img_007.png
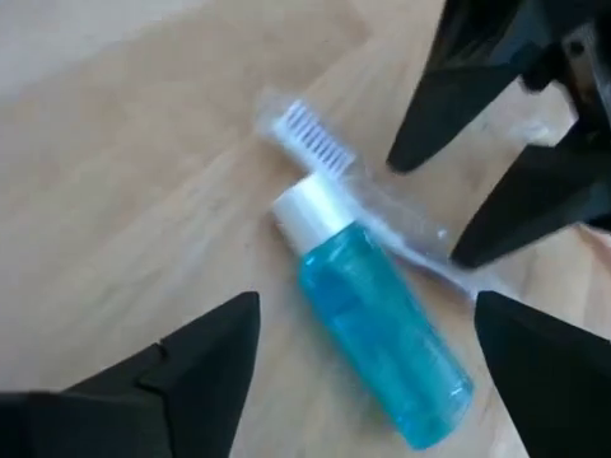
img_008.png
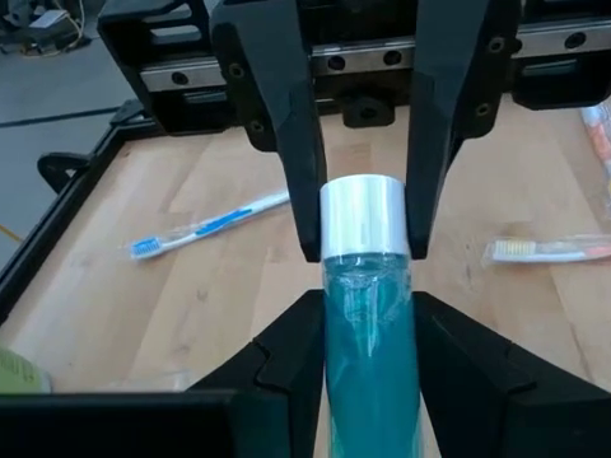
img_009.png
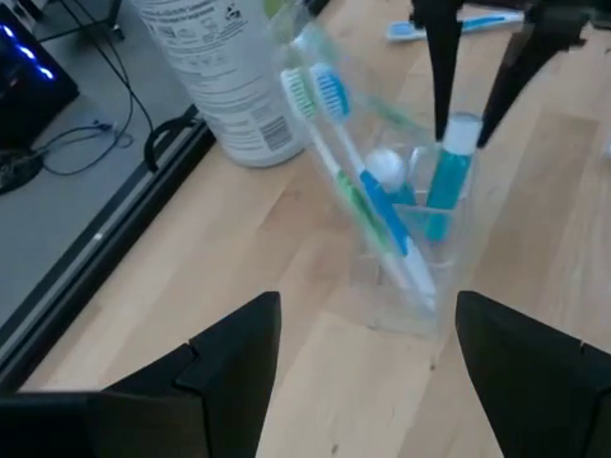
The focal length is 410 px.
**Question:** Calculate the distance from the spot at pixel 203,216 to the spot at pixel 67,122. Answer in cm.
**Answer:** I'd say 209.7 centimeters.

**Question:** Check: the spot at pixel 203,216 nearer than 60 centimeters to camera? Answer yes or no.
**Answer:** yes

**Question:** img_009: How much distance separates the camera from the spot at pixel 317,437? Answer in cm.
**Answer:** About 27.4 centimeters from the camera.

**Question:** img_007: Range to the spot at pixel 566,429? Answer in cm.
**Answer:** Its depth is about 7.0 centimeters.

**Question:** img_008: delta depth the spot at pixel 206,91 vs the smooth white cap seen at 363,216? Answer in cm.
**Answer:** The gap is 8.0 centimeters.

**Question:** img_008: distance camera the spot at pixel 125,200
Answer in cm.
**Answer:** I'd estimate 49.1 centimeters.

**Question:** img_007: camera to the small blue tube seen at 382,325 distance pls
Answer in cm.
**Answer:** Around 12.6 centimeters.

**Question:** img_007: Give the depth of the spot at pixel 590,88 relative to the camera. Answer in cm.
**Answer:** It's 14.6 centimeters away.

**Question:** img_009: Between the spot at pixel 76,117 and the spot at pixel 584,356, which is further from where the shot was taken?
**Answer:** My answer is the spot at pixel 76,117.

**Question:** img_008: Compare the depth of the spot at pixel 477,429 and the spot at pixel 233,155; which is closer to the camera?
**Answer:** The spot at pixel 477,429 is nearer.

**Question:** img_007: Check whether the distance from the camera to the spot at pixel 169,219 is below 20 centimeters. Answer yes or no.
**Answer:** yes

